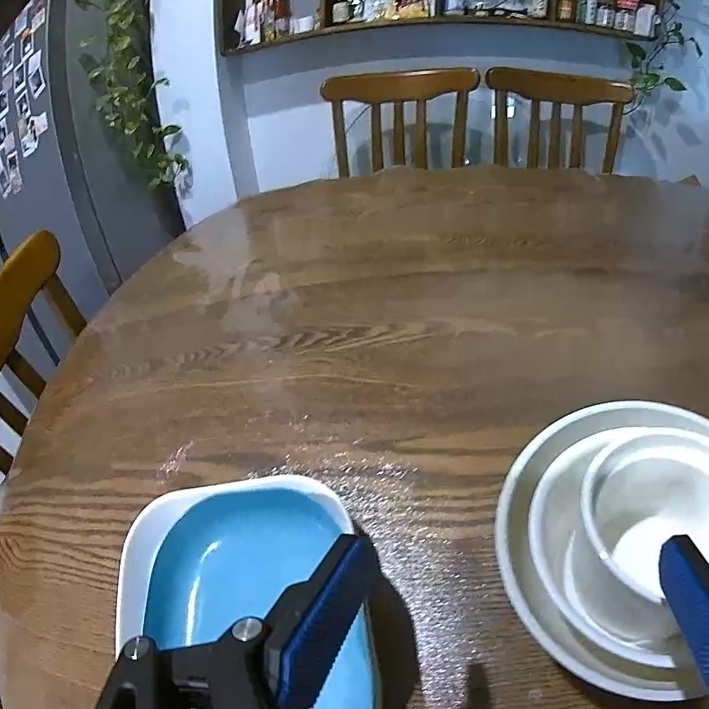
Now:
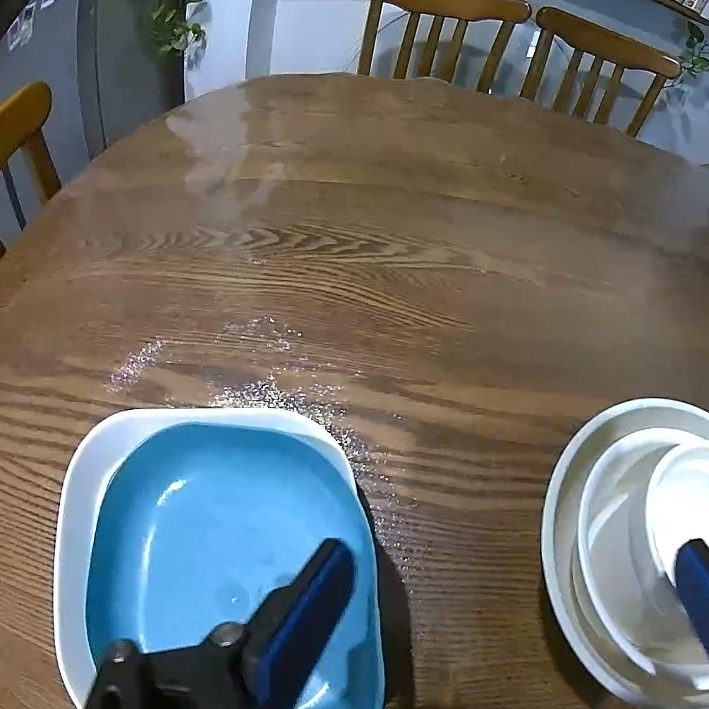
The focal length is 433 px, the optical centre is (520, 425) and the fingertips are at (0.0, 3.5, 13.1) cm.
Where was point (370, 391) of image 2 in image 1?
[368, 453]
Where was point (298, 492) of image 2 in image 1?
[308, 538]
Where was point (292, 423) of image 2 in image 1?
[300, 483]
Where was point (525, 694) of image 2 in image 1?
[531, 699]
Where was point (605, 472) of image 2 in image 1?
[555, 477]
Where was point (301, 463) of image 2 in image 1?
[308, 514]
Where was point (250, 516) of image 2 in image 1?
[273, 563]
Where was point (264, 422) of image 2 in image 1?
[277, 484]
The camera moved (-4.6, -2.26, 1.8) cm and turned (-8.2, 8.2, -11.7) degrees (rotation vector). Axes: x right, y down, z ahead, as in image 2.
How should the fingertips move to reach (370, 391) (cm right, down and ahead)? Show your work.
Same point in image 1: (368, 453)
Lens distortion: small
Without the rotation = (368, 453) rotated by (8.2, -8.2, 11.7) degrees = (297, 351)
Shift in x = 297 - 370 = -73 px
Pixels from centre = 297 - 520 = -223 px
Depth = (focal length × move right - pixels from centre × move ahead) / shift = (433 × (-4.6) - (-223) × 1.8) / (-73) = (-1991.8 - (-401.4)) / (-73) = -1590.4 / (-73) = 21.8 cm
Right of the camera ≈ -7.9 cm
Down from the camera ≈ -1.8 cm
Offset = (right, down, depth) - fingertips = (-7.9, -1.8, 21.8) - (0.0, 3.5, 13.1) = (-7.9, -5.3, 8.7) cm
Between the fingers? no
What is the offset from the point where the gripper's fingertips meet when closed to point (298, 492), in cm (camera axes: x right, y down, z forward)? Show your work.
Same point in image 1: (308, 538)
Lens distortion: too large to triangulate
Depth by eye ≈ 15.4 cm
Right of the camera ≈ -8.8 cm
Down from the camera ≈ 2.7 cm
Offset = (right, down, depth) - fingertips = (-8.8, 2.7, 15.4) - (0.0, 3.5, 13.1) = (-8.8, -0.8, 2.3) cm
Between the fingers? no
